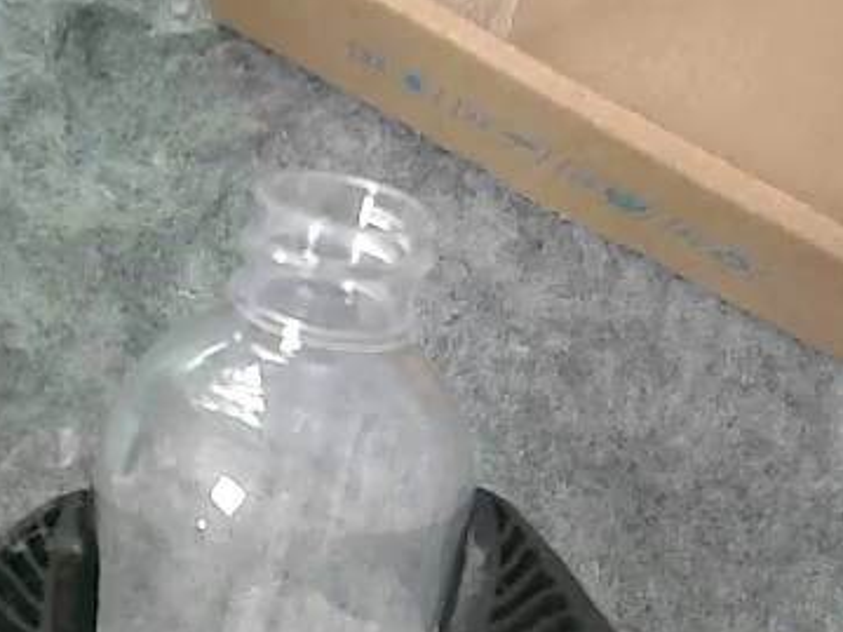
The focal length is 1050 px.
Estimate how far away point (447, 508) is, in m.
0.131
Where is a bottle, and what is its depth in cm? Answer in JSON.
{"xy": [282, 473], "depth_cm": 12.7}
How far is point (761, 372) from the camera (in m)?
0.226
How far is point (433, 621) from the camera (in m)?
0.136
